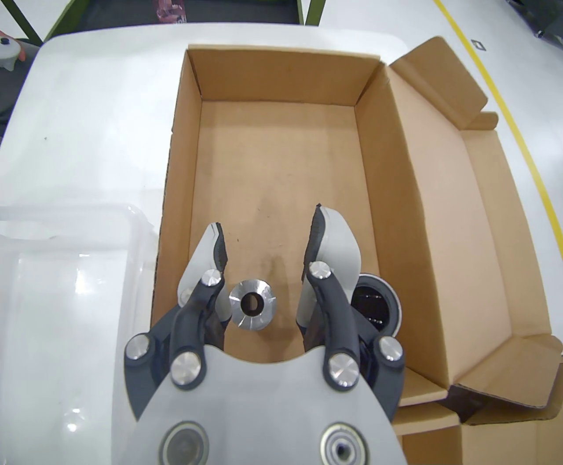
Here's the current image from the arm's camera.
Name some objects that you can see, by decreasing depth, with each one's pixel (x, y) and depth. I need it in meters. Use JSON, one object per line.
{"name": "brown cardboard box", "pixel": [406, 151], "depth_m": 0.194}
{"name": "silver metal ring", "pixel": [253, 302], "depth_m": 0.167}
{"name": "black round cup", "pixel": [372, 296], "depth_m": 0.157}

